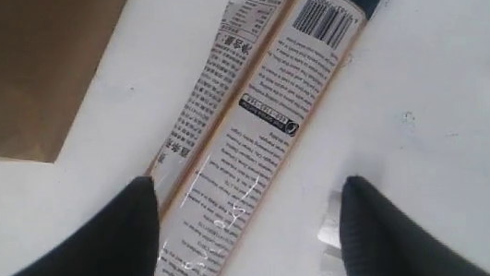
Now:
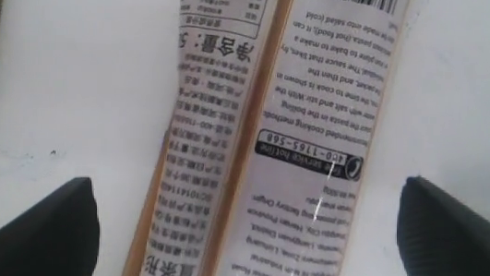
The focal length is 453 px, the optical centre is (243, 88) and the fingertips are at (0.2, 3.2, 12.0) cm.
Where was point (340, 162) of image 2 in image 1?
[283, 122]
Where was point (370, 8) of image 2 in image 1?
[321, 42]
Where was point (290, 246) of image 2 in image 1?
[243, 159]
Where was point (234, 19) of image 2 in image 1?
[246, 31]
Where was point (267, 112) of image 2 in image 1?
[251, 84]
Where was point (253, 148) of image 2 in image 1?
[238, 101]
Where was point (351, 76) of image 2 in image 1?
[301, 76]
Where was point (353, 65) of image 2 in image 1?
[304, 70]
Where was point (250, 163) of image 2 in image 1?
[234, 108]
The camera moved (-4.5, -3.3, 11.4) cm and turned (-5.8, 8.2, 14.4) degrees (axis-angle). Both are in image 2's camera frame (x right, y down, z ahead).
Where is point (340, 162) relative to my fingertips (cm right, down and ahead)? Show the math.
Same point in image 1: (283, 122)
Lens distortion: small
With the camera's turn undone = (283, 122) rotated by (5.8, -8.2, -14.4) degrees = (220, 74)
Parallax in x = 220 - 340 = -120 px
Pixels from centre = 220 - 243 = -23 px
Depth = (focal length × move right - pixels from centre × move ahead) / parallax = (453 × (-4.5) - (-23) × 11.4) / (-120) = (-2038.5 - (-262.2)) / (-120) = -1776.3 / (-120) = 14.8 cm
Right of the camera = (x - centre x) × depth / focal length = (340 - 243) × 14.8 / 453 = 3.2 cm
Down from the camera = (y - centre y) × depth / focal length = (162 - 88) × 14.8 / 453 = 2.4 cm
Offset = (right, down, depth) - fingertips = (3.2, 2.4, 14.8) - (0.2, 3.2, 12.0) = (3.0, -0.8, 2.8) cm
Between the fingers? no
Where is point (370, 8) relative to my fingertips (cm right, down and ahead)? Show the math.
Same point in image 1: (321, 42)
Lens distortion: small
With the camera's turn undone = (321, 42) rotated by (5.8, -8.2, -14.4) degrees = (237, -14)
Parallax in x = 237 - 370 = -133 px
Pixels from centre = 237 - 243 = -6 px
Depth = (focal length × move right - pixels from centre × move ahead) / parallax = (453 × (-4.5) - (-6) × 11.4) / (-133) = (-2038.5 - (-68.4)) / (-133) = -1970.1 / (-133) = 14.8 cm
Right of the camera = (x - centre x) × depth / focal length = (370 - 243) × 14.8 / 453 = 4.1 cm
Down from the camera = (y - centre y) × depth / focal length = (8 - 88) × 14.8 / 453 = -2.6 cm
Offset = (right, down, depth) - fingertips = (4.1, -2.6, 14.8) - (0.2, 3.2, 12.0) = (3.9, -5.8, 2.8) cm
Between the fingers? no
